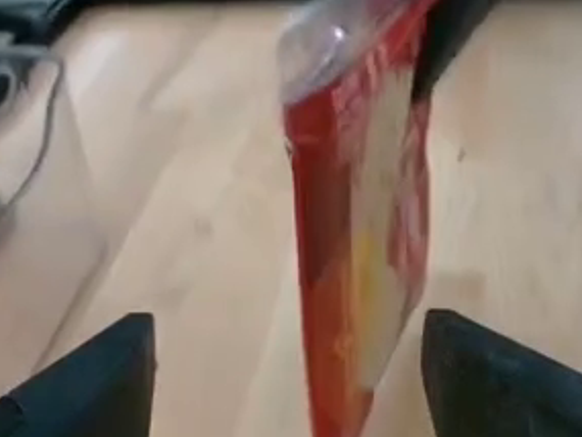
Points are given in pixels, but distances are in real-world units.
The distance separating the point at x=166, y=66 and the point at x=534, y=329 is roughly 33.1 centimeters.
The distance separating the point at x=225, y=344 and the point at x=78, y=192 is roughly 15.5 centimeters.
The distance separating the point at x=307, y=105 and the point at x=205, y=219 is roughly 24.8 centimeters.
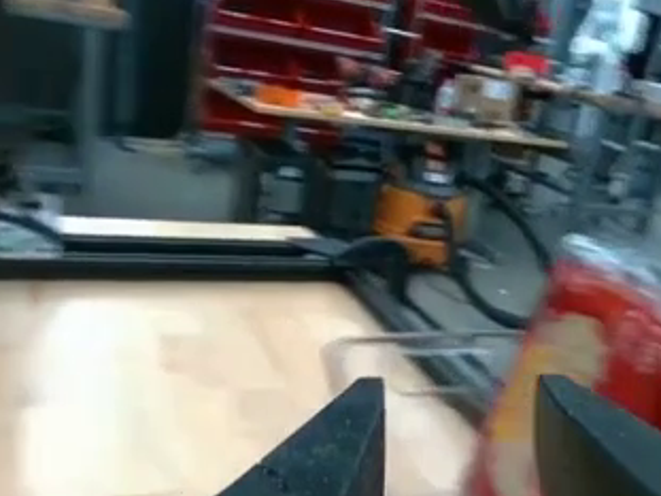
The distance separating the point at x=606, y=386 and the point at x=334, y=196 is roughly 274.6 centimeters.
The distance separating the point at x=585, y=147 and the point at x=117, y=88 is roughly 268.5 centimeters.
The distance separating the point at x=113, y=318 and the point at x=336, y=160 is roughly 264.8 centimeters.
